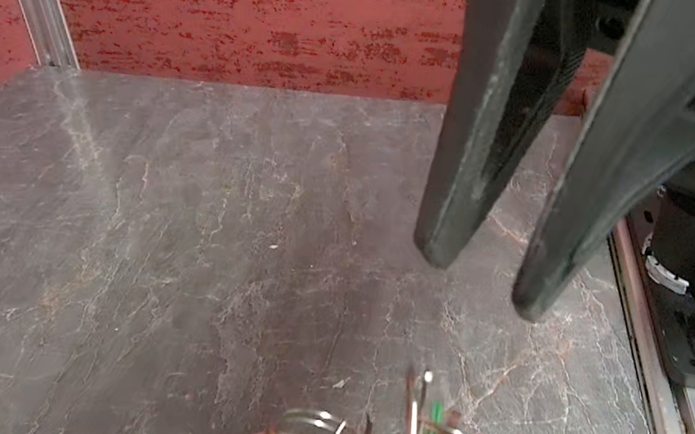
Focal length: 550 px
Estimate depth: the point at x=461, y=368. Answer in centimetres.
The point at x=461, y=368 sits about 35.6 centimetres away.
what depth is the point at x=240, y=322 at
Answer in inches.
It's about 15.8 inches away.
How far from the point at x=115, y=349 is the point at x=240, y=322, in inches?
I'd say 3.1 inches.
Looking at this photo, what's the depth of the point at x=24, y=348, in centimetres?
Looks like 39.5 centimetres.
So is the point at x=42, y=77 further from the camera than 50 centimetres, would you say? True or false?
True
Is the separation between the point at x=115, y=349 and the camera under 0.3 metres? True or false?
False
